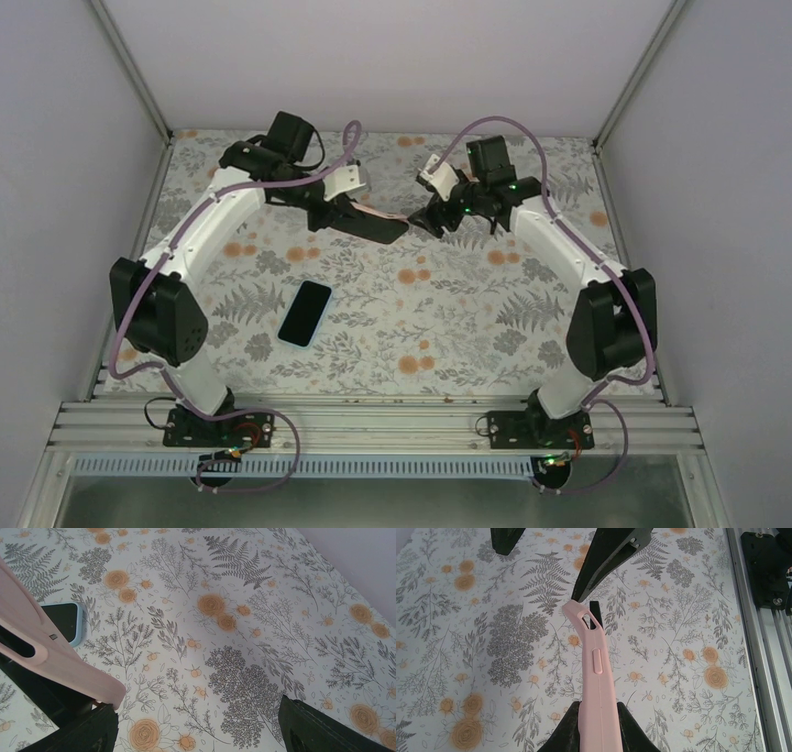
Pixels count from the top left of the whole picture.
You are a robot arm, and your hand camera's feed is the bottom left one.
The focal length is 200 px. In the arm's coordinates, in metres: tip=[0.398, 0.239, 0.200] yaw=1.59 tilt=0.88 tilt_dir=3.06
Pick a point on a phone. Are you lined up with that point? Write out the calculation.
Phone: at (62, 621)
Spot straight below the gripper: (188, 726)
Error right in the image: about -0.195 m
Error up in the image: about 0.146 m
Image right, in the arm's axes = (cos(yaw), sin(yaw)) = (cos(1.59), sin(1.59)) = (-0.019, 1.000)
Image up, in the arm's axes = (-sin(yaw), cos(yaw)) = (-1.000, -0.019)
Move = error right * image right + error up * image up = -0.195 * (-0.019, 1.000) + 0.146 * (-1.000, -0.019) = (-0.142, -0.198) m
Target = tip + move = (0.398, 0.239) + (-0.142, -0.198) = (0.256, 0.041) m
Distance to move = sqrt((-0.142)^2 + (-0.198)^2) = 0.244 m
Lined up (within 0.02 m)? 0.244 >= 0.02, so no
